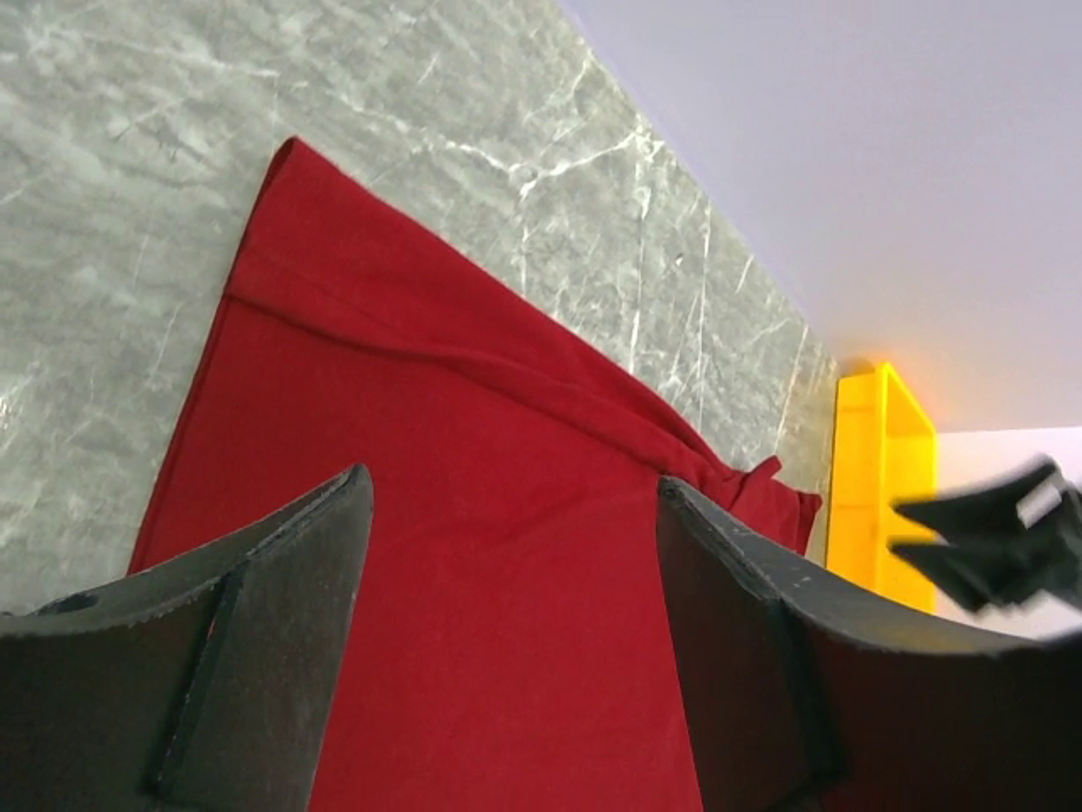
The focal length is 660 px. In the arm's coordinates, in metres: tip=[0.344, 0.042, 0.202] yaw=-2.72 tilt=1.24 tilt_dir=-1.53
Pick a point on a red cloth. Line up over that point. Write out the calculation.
Red cloth: at (509, 684)
Going straight down, the gripper lands at: (201, 507)
Gap right in the picture ≈ 0.184 m
Gap up in the picture ≈ -0.097 m
Picture right, in the arm's axes = (cos(yaw), sin(yaw)) = (cos(-2.72), sin(-2.72)) = (-0.912, -0.409)
Picture up, in the arm's axes = (-sin(yaw), cos(yaw)) = (0.409, -0.912)
Move = gap right × picture right + gap up × picture up = 0.184 × (-0.912, -0.409) + (-0.097) × (0.409, -0.912) = (-0.207, 0.013) m
New position = tip + move = (0.344, 0.042) + (-0.207, 0.013) = (0.137, 0.055) m
Distance to move = √((-0.207)² + 0.013²) = 0.207 m
Lined up before the move (within 0.02 m)? 0.207 ≥ 0.02, so no
